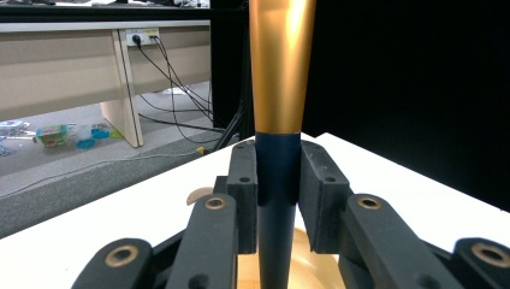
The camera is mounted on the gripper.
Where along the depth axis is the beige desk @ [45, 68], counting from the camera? 120.1 cm
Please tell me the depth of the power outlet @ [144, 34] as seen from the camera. 142.5 cm
